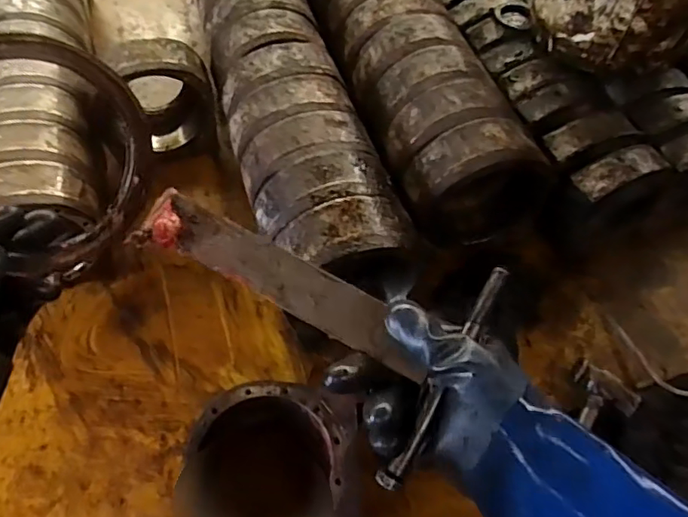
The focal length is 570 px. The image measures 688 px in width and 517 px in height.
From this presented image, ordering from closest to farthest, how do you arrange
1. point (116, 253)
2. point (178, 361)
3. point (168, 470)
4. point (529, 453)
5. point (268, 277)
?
point (529, 453), point (268, 277), point (168, 470), point (178, 361), point (116, 253)

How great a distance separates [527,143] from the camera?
866 mm

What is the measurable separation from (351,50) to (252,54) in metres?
0.20

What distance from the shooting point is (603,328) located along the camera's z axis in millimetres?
972

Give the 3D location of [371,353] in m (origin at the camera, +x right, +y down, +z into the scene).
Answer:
(0.017, 0.061, 0.369)

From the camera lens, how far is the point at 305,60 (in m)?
0.98

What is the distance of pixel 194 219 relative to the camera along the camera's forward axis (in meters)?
0.40

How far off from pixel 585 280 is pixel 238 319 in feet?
1.97

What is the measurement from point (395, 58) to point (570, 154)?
1.090 ft

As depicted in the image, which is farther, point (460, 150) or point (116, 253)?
point (116, 253)

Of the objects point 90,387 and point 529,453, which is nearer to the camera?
point 529,453

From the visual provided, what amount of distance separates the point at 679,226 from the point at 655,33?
329mm

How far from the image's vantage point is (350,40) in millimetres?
1080

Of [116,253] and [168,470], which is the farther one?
[116,253]

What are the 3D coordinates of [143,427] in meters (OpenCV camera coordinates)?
(-0.312, 0.261, 0.869)

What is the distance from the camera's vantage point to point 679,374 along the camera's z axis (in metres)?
0.94

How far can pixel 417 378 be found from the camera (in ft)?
1.19

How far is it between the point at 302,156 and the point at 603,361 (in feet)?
1.92

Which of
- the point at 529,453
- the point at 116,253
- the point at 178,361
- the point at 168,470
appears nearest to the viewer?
the point at 529,453

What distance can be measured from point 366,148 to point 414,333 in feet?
1.94

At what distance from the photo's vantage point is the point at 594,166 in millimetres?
920

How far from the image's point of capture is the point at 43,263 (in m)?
0.39

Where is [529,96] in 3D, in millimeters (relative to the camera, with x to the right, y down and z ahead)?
(321, -282, 1011)
